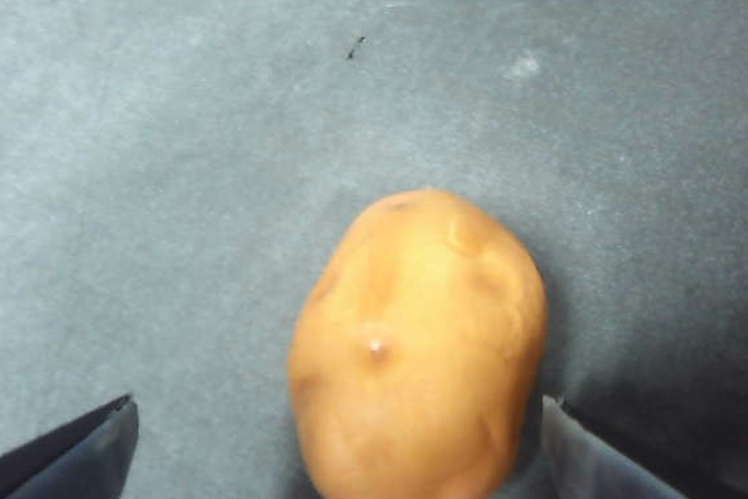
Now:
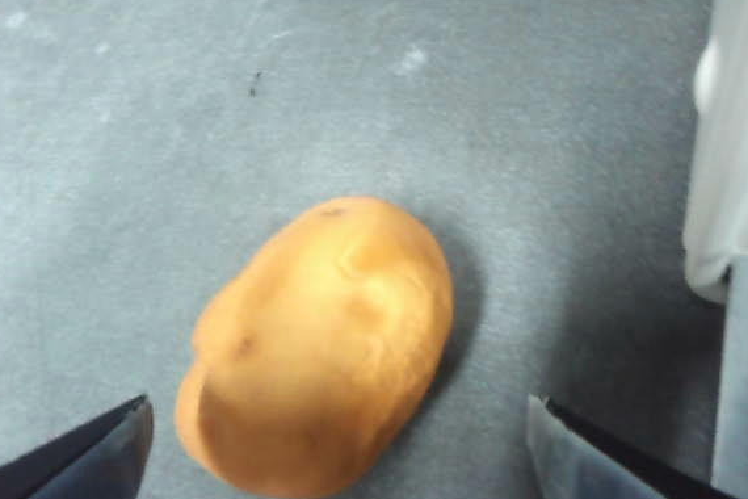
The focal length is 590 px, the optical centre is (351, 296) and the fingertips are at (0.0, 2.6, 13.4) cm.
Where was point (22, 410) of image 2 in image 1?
[43, 310]
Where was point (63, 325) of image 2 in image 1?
[103, 237]
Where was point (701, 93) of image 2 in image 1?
out of view
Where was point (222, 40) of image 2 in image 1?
out of view
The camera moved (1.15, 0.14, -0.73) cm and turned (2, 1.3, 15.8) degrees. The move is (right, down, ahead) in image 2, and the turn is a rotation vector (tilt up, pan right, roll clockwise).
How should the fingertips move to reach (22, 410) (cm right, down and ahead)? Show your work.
Same point in image 1: (43, 310)
Lens distortion: small
Without the rotation = (43, 310) rotated by (-2, -1.3, -15.8) degrees = (43, 417)
Shift in x = 43 - 22 = 21 px
Pixels from centre = 43 - 351 = -308 px
Depth = (focal length × move right - pixels from centre × move ahead) / shift = (590 × 1.15 - (-308) × (-0.73)) / 21 = (678.5 - 224.84) / 21 = 453.66 / 21 = 21.6 cm
Right of the camera ≈ -11.9 cm
Down from the camera ≈ 4.1 cm
From the fingertips = (right, down, depth) - fingertips = (-11.9, 4.1, 21.6) - (0.0, 2.6, 13.4) = (-11.9, 1.5, 8.2) cm
Would the fingertips close on that exact spot? no
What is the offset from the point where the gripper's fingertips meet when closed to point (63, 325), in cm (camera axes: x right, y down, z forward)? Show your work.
Same point in image 1: (103, 237)
Lens distortion: small
Without the rotation = (103, 237) rotated by (-2, -1.3, -15.8) degrees = (84, 329)
Shift in x = 84 - 63 = 21 px
Pixels from centre = 84 - 351 = -267 px
Depth = (focal length × move right - pixels from centre × move ahead) / shift = (590 × 1.15 - (-267) × (-0.73)) / 21 = (678.5 - 194.91) / 21 = 483.59 / 21 = 23.0 cm
Right of the camera = (x - centre x) × depth / focal length = (63 - 351) × 23.0 / 590 = -11.2 cm
Down from the camera = (y - centre y) × depth / focal length = (325 - 296) × 23.0 / 590 = 1.1 cm
From the fingertips = (right, down, depth) - fingertips = (-11.2, 1.1, 23.0) - (0.0, 2.6, 13.4) = (-11.2, -1.5, 9.6) cm
Would the fingertips close on that exact spot? no
